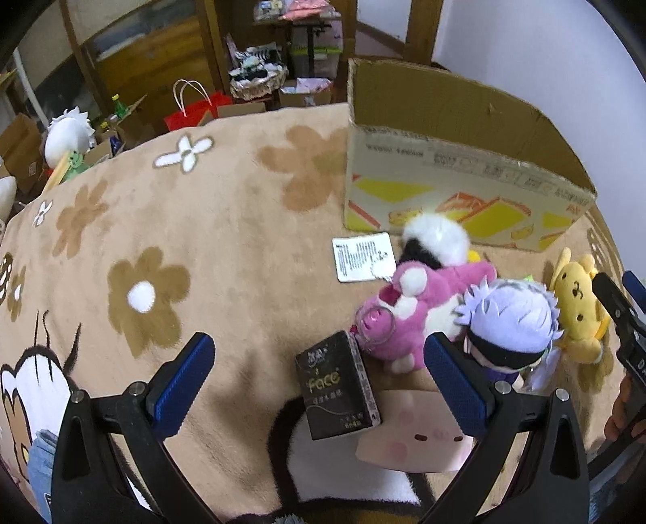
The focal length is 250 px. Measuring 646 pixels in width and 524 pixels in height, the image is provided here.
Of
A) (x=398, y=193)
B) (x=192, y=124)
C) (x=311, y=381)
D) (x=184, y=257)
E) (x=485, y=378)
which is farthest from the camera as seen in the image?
(x=192, y=124)

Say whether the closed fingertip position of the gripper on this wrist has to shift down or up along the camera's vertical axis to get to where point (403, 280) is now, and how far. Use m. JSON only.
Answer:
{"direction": "up", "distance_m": 0.024}

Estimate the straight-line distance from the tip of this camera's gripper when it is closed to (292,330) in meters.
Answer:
0.060

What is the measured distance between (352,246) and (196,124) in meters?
0.711

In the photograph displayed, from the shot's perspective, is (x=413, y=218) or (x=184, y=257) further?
(x=184, y=257)

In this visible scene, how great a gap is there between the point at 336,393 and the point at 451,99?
0.297 meters

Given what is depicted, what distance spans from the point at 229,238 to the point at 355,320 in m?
0.137

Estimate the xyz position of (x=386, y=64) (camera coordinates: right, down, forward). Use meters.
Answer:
(0.066, -0.197, 0.181)

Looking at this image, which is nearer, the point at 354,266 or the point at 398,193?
the point at 398,193

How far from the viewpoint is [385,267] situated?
204 millimetres

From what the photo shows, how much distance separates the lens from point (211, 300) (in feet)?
0.644

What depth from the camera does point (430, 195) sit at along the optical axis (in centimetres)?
16.4

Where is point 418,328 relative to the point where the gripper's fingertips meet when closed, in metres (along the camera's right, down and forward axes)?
(0.063, 0.007, 0.016)

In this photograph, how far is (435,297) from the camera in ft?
0.481

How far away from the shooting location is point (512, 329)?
11.2 cm

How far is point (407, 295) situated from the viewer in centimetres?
14.6

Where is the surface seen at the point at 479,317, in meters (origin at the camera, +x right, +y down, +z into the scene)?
(0.102, 0.034, 0.133)

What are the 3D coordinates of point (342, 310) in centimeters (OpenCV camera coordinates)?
(1.7, 3.7, 19.1)

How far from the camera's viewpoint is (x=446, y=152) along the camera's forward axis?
0.410 feet

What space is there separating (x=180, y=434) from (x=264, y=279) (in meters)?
0.155

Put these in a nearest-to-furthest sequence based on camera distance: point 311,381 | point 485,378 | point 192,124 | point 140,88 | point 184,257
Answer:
1. point 485,378
2. point 311,381
3. point 184,257
4. point 192,124
5. point 140,88

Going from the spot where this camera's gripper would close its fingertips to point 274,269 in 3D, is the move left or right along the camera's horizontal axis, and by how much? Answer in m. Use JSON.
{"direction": "left", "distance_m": 0.038}

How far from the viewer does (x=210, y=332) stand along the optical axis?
0.602 ft

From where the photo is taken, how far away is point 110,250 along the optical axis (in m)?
0.220

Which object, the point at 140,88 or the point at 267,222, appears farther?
the point at 140,88

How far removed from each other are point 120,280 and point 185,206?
0.363 ft

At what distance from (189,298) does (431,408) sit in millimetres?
204
